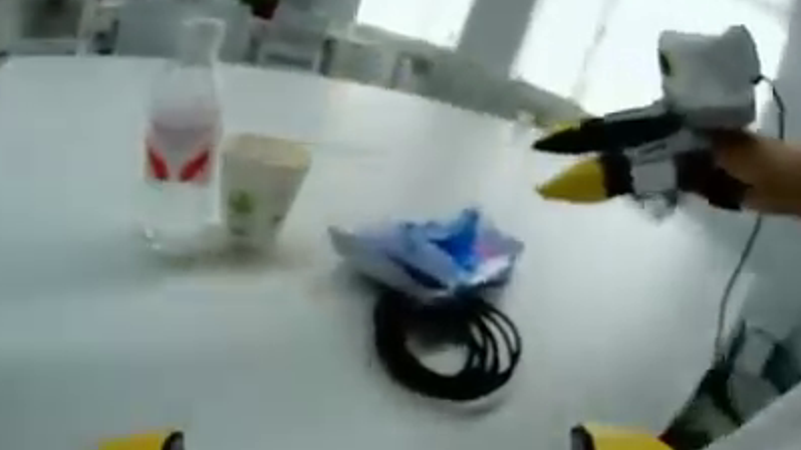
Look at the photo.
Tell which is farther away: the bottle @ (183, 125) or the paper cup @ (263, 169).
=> paper cup
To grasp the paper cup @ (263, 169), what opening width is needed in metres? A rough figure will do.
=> 0.06
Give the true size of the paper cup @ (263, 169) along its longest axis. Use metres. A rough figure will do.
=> 0.10
